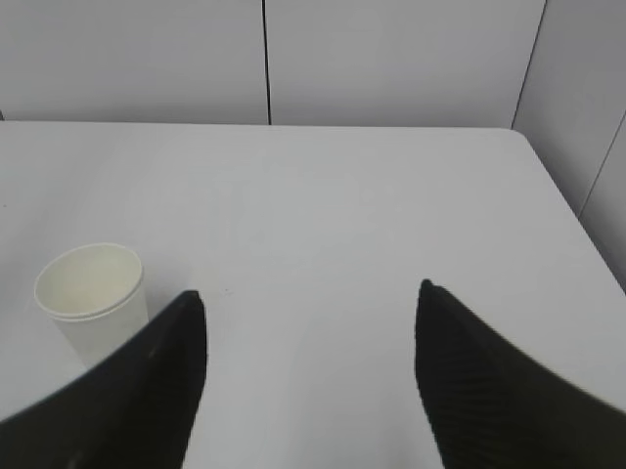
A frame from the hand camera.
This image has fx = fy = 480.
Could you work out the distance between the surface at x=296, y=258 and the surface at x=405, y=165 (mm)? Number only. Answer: 225
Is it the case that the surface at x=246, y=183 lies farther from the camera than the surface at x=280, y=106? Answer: No
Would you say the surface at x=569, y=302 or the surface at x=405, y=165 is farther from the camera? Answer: surface at x=405, y=165
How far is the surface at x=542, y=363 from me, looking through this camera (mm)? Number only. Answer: 398
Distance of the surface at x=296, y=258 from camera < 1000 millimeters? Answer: Yes
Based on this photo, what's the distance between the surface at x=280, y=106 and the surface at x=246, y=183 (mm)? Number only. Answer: 204
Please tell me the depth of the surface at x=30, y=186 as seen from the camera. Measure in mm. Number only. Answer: 583
